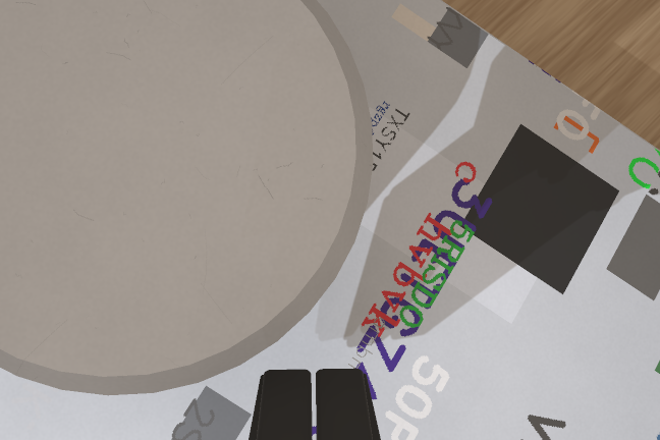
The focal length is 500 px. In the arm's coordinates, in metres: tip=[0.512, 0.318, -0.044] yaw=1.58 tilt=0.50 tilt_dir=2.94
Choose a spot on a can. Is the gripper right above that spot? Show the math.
Can: pixel (120, 162)
Spot straight below the gripper: (302, 386)
Offset right in the picture ≈ -0.033 m
Offset up in the picture ≈ 0.047 m
Picture right, in the arm's axes = (cos(yaw), sin(yaw)) = (cos(1.58), sin(1.58)) = (-0.009, 1.000)
Picture up, in the arm's axes = (-sin(yaw), cos(yaw)) = (-1.000, -0.009)
Move = offset right · picture right + offset up · picture up = -0.033 · (-0.009, 1.000) + 0.047 · (-1.000, -0.009) = (-0.047, -0.033) m
Target = tip + move = (0.512, 0.318) + (-0.047, -0.033) = (0.465, 0.285) m
Length of the move = √((-0.047)² + (-0.033)²) = 0.057 m
Lined up (within 0.02 m)? 0.057 ≥ 0.02, so no
